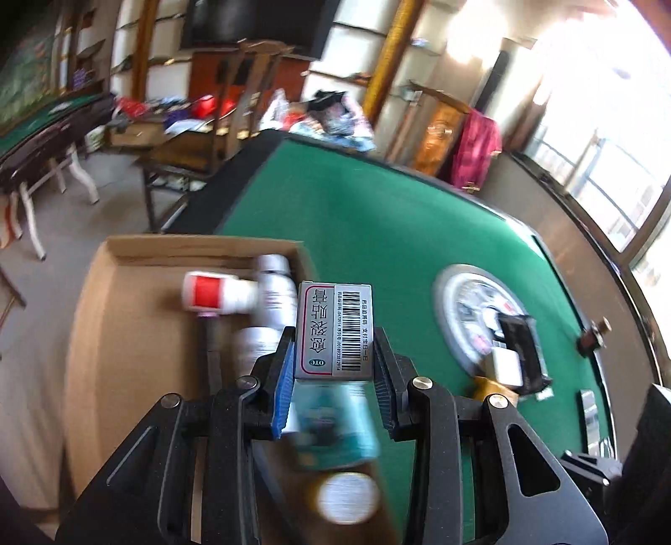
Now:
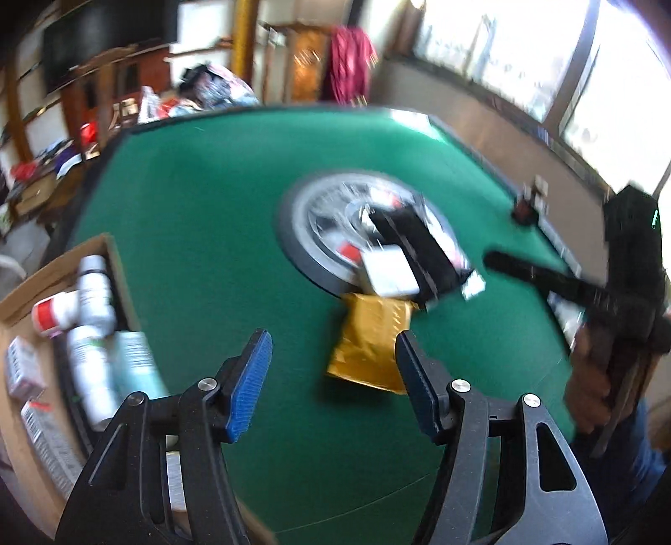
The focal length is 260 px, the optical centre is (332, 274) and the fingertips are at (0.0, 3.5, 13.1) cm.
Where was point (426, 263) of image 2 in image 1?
[528, 369]
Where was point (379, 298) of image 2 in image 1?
[501, 385]
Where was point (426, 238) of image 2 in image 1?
[532, 350]
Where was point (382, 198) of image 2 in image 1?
[502, 304]
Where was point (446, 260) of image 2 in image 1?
[539, 370]
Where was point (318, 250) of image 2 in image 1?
[460, 334]
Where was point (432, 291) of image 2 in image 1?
[526, 390]
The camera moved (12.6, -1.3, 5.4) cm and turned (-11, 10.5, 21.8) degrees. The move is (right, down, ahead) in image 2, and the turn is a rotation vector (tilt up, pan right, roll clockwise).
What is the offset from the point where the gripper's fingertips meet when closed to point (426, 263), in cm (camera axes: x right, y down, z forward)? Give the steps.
Same point in image 1: (528, 369)
Lens distortion: too large to triangulate
Estimated depth ≈ 24.4 cm
Right of the camera ≈ 9.3 cm
Down from the camera ≈ -1.0 cm
From the fingertips = (right, down, depth) − fingertips = (9.3, -1.0, 24.4) − (0.0, 3.5, 13.1) = (9.3, -4.5, 11.3) cm
Is that point where the fingertips would close? no
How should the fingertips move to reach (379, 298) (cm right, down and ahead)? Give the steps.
Same point in image 1: (501, 385)
Lens distortion: too large to triangulate
Estimated depth ≈ 21.4 cm
Right of the camera ≈ 4.0 cm
Down from the camera ≈ 2.1 cm
From the fingertips = (right, down, depth) − fingertips = (4.0, 2.1, 21.4) − (0.0, 3.5, 13.1) = (4.0, -1.4, 8.3) cm
Is that point where the fingertips would close? no
